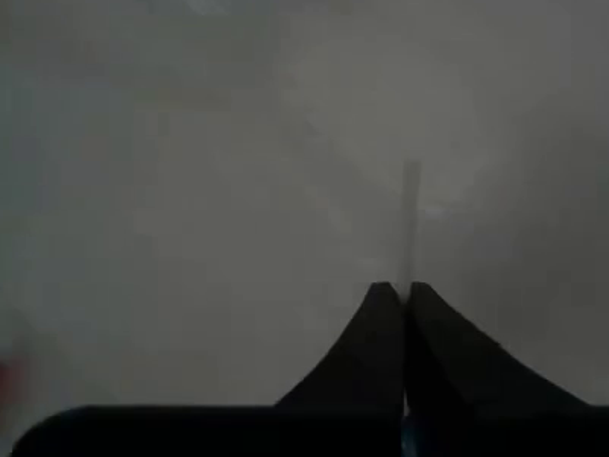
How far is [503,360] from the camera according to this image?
0.221 ft

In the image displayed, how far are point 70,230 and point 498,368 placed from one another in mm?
183

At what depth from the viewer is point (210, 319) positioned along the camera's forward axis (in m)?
0.175

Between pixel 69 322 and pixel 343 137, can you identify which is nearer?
pixel 343 137

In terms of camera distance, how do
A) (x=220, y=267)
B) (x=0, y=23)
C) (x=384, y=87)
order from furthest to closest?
(x=0, y=23), (x=220, y=267), (x=384, y=87)

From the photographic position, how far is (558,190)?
4.71 inches

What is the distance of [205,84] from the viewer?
0.554 feet

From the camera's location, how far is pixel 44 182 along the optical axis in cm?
21.0

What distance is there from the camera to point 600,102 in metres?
0.113

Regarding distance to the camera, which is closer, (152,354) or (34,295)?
(152,354)

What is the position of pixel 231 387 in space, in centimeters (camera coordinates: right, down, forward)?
(-2.4, 5.4, 17.3)

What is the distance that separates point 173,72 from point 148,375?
0.362 ft

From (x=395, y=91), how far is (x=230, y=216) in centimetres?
6.8

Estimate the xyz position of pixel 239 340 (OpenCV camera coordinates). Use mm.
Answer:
(-21, 38, 170)

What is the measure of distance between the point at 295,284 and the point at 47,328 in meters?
0.119

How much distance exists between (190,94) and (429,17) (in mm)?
84

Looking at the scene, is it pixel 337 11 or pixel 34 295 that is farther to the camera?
pixel 34 295

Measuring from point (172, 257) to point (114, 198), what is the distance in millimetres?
34

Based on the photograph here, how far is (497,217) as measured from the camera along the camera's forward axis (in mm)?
127

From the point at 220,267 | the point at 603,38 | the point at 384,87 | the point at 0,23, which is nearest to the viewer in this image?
the point at 603,38

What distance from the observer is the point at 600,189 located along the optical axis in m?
0.115

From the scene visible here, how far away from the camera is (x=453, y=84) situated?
5.12 inches

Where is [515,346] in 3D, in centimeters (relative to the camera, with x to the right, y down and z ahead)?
(5.6, 3.2, 12.7)
